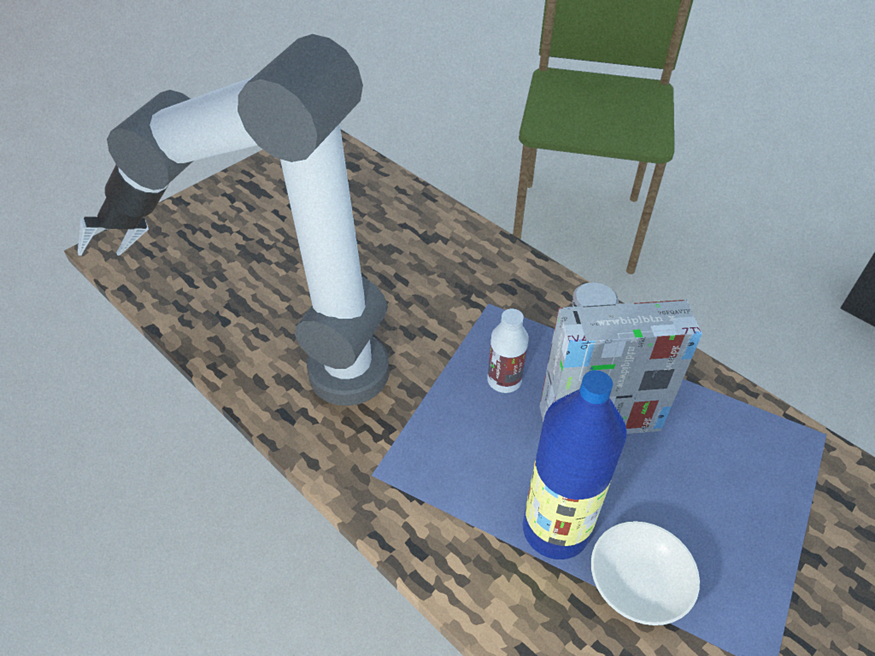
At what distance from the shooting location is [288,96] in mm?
712

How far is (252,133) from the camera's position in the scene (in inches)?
30.22

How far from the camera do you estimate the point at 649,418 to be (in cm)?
102.6

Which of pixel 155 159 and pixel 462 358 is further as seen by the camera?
pixel 462 358

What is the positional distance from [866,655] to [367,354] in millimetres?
723

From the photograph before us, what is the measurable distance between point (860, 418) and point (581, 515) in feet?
5.045

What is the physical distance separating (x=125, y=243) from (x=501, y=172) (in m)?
1.788

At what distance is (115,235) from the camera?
4.350ft

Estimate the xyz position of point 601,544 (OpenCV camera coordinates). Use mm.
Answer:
(203, 269, 909)

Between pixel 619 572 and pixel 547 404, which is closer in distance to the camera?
pixel 619 572

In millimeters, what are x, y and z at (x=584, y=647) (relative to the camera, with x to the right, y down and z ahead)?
(172, 374, 855)

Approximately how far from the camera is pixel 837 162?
9.167ft

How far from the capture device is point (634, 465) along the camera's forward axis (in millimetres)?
1016

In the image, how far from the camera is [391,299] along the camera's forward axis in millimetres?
1226

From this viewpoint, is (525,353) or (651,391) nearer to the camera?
(651,391)

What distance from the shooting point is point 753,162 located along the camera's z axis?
9.151ft

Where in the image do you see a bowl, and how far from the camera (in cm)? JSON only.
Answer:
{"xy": [645, 573], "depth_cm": 90.9}

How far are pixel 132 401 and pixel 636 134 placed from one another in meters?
1.605
